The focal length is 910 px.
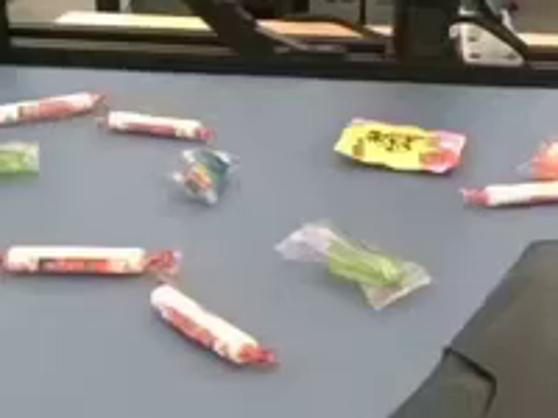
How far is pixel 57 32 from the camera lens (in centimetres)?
82.9

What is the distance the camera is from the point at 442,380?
0.071 m

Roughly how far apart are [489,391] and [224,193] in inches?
19.20

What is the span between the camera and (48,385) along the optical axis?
0.399m

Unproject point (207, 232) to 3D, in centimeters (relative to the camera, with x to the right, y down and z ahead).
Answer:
(-3.5, 1.2, 51.1)

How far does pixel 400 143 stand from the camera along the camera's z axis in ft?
1.988

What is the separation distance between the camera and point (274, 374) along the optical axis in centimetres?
39.5

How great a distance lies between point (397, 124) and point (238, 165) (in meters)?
0.127

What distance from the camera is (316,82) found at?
2.411 ft

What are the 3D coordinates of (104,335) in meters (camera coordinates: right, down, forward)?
(-0.072, 0.054, 0.429)

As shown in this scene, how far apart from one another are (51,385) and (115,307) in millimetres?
57

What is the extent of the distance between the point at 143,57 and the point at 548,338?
718mm

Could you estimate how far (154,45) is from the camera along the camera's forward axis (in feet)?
2.575

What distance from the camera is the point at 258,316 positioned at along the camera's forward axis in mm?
435

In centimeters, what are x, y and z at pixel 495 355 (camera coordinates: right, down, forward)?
(1.8, 1.2, 7.4)

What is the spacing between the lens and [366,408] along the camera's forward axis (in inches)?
14.59
